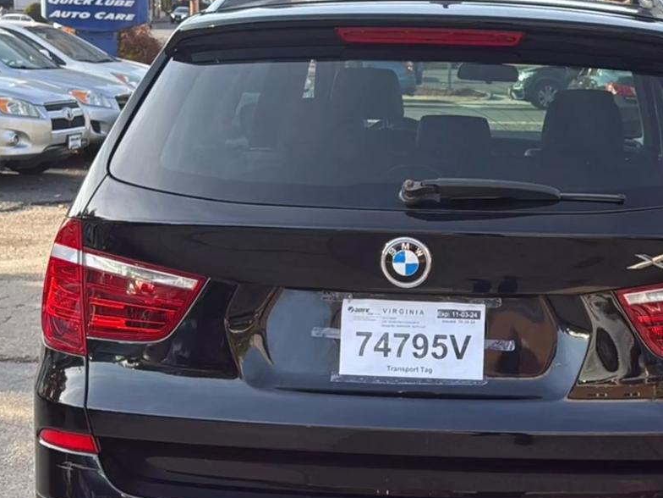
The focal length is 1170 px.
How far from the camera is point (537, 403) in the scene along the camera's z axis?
231 cm

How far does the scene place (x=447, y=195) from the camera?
2378 mm

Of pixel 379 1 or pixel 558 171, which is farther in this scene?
pixel 379 1

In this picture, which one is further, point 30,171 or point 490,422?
point 30,171

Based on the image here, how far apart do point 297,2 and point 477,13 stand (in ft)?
1.82

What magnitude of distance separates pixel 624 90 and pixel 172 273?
1.09 meters

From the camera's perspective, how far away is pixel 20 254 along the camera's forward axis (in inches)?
354

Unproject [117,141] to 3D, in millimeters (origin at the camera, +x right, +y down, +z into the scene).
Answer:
(-479, -242, 2762)

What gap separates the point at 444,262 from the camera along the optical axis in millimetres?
2346

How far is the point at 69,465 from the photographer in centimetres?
257

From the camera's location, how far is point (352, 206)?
243 centimetres

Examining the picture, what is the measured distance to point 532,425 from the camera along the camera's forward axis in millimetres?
2291

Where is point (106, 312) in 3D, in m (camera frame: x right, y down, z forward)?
(-0.47, 0.13, 2.55)

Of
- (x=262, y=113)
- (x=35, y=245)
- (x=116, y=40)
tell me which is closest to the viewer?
(x=262, y=113)

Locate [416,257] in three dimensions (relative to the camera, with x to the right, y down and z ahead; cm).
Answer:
(17, 2, 235)

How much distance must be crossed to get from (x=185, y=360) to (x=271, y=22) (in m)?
0.83

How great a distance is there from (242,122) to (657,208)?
96 centimetres

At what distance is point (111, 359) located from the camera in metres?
2.54

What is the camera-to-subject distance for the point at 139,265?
251 centimetres

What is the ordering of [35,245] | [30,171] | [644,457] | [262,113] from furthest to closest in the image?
[30,171] > [35,245] > [262,113] > [644,457]

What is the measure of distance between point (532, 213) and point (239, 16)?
906mm

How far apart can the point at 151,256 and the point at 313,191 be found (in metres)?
0.36

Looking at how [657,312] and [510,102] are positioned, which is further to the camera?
[510,102]
